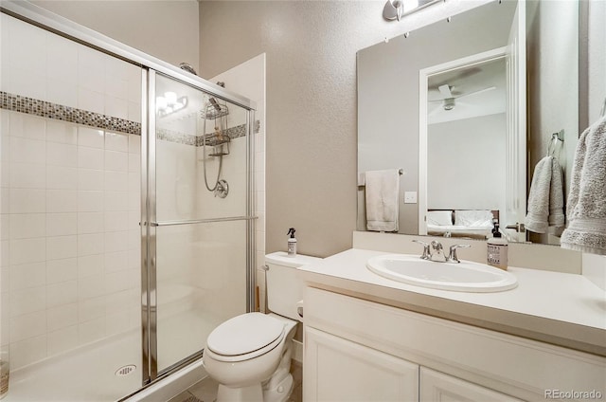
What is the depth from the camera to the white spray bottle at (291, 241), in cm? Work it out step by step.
Opposite edges: (291, 227), (292, 255)
Actual size across the view ≈ 18.0 cm
Apparent size = √((292 − 291)² + (255 − 227)²) = 28 px
Focal length ≈ 250 px
Distance = focal length × actual size / apparent size = 250 × 18.0 / 28 = 160.7 cm
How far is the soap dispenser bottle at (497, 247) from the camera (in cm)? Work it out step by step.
Opposite edges: (496, 219), (496, 267)
Actual size across the view ≈ 18.9 cm
Apparent size = 267 − 219 = 48 px
Distance = focal length × actual size / apparent size = 250 × 18.9 / 48 = 98.4 cm
